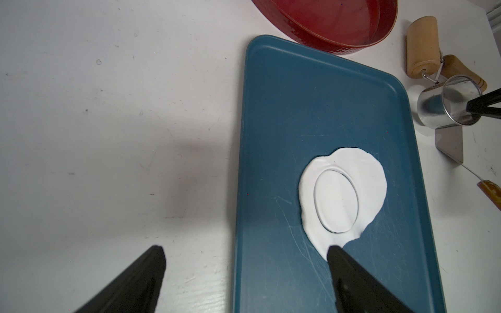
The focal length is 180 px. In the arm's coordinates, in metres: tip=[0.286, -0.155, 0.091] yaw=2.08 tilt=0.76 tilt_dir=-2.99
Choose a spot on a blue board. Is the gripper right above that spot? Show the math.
Blue board: at (321, 103)
Spot straight below the gripper: (221, 229)
Offset right in the picture ~ 0.125 m
Offset up in the picture ~ 0.138 m
Picture right, in the arm's axes = (cos(yaw), sin(yaw)) = (cos(2.08), sin(2.08)) = (-0.487, 0.873)
Picture up, in the arm's axes = (-sin(yaw), cos(yaw)) = (-0.873, -0.487)
Move = offset right * picture right + offset up * picture up = 0.125 * (-0.487, 0.873) + 0.138 * (-0.873, -0.487) = (-0.181, 0.042) m
New position = tip + move = (0.286, -0.155) + (-0.181, 0.042) = (0.105, -0.113) m
Length of the move = sqrt((-0.181)**2 + 0.042**2) = 0.186 m
Lined up (within 0.02 m)? 0.186 >= 0.02, so no
